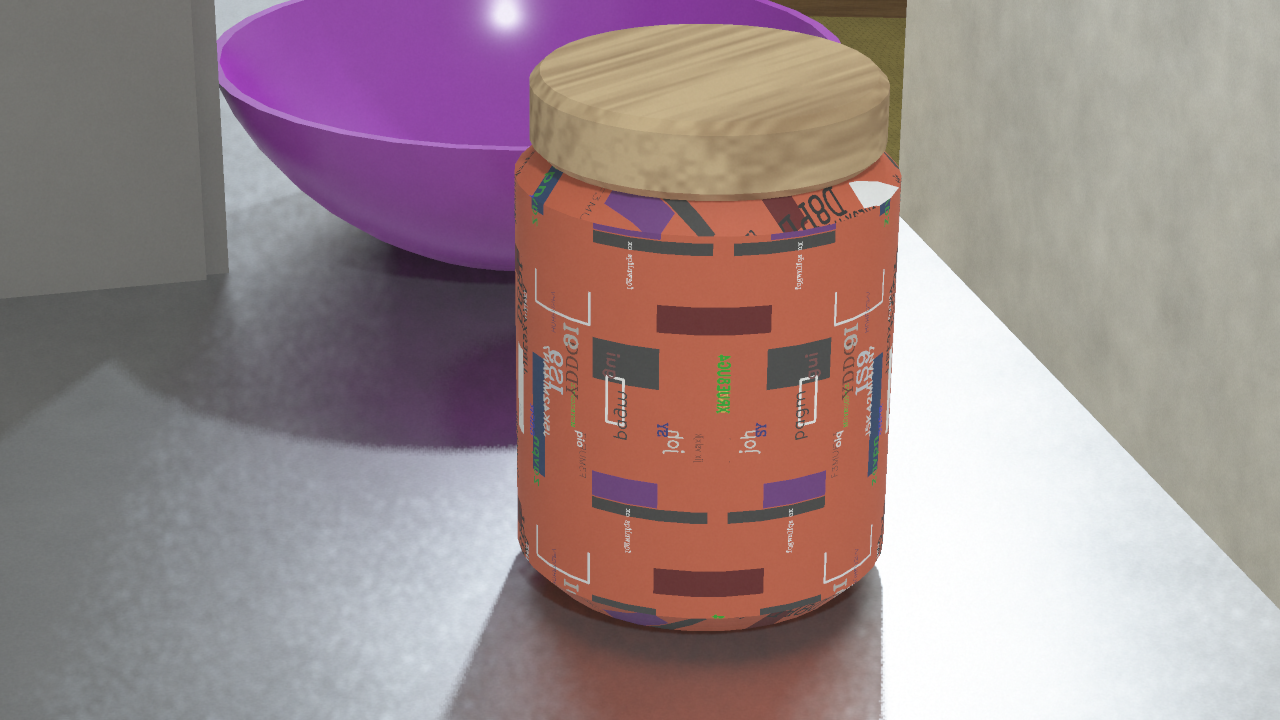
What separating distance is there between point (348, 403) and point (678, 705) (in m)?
0.16

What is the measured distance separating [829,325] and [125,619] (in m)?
0.15

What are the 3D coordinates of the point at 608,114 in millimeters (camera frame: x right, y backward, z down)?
(-6, -485, -44)

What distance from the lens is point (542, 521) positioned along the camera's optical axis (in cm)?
52.4

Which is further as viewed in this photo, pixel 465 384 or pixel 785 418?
pixel 465 384

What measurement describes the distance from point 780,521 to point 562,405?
0.05 meters

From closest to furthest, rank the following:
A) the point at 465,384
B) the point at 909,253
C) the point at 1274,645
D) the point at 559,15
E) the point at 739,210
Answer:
the point at 739,210
the point at 1274,645
the point at 465,384
the point at 909,253
the point at 559,15

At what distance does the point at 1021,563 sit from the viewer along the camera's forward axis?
21.61 inches

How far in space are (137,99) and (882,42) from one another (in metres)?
3.60

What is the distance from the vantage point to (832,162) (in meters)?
0.49

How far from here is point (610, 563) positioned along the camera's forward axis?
0.51 metres

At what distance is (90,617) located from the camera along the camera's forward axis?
524 millimetres

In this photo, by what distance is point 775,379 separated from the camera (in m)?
0.50

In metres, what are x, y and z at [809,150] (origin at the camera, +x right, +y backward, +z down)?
(0.031, -0.485, -0.038)

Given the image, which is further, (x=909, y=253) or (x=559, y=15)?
(x=559, y=15)

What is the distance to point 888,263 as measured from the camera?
50.9 centimetres

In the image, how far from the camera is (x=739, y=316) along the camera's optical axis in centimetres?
48.9
